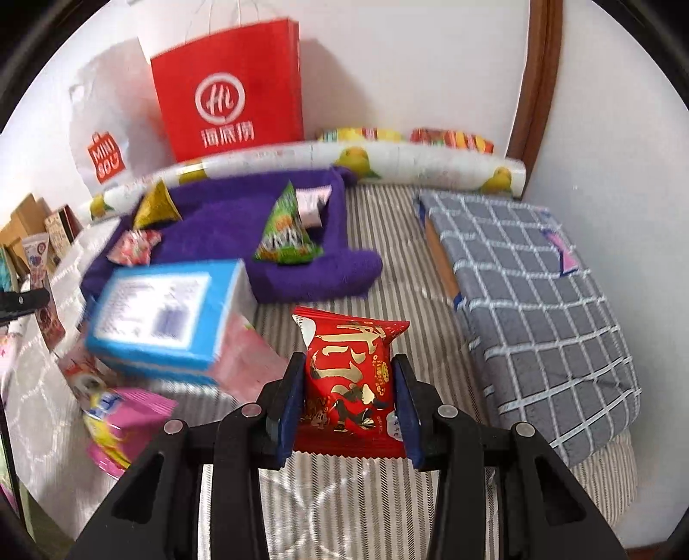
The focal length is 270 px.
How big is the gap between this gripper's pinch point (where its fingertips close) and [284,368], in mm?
71

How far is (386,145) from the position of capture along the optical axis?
33.8 centimetres

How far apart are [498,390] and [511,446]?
0.118 metres

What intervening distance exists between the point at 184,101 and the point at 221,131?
0.293 feet

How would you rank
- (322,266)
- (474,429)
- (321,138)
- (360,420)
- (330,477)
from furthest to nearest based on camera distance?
(321,138)
(322,266)
(330,477)
(360,420)
(474,429)

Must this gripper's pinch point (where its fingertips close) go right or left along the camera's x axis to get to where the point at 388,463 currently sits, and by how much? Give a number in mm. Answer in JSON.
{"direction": "right", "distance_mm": 25}

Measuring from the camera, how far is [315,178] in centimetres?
34.2

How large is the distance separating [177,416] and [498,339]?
26.5 centimetres

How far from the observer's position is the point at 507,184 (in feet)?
1.194

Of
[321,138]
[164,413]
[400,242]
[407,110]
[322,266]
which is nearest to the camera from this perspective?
[164,413]

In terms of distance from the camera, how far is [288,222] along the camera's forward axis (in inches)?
9.43

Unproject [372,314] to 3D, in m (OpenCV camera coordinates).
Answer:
(0.020, 0.019, 0.240)

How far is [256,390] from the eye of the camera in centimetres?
16.0

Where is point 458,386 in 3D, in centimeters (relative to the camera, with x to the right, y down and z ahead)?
(8.9, 7.6, 19.5)

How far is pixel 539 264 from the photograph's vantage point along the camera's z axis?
0.251 metres

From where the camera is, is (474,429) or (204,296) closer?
(474,429)

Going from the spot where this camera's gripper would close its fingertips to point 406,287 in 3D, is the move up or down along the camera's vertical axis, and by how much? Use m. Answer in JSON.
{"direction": "up", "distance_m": 0.042}

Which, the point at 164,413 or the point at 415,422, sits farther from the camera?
the point at 164,413

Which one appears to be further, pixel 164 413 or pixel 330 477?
pixel 330 477

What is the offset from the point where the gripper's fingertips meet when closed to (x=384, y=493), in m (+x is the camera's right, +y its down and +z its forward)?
(0.023, 0.101, 0.014)

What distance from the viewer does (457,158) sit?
13.64 inches

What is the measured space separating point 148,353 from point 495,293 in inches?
10.99

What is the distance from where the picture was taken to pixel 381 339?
0.108 m

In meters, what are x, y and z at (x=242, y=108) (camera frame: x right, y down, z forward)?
(-0.161, -0.276, 0.302)

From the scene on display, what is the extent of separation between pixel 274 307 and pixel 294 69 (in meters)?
0.353

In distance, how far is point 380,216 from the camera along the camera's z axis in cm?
33.6

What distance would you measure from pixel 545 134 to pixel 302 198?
52.7 centimetres
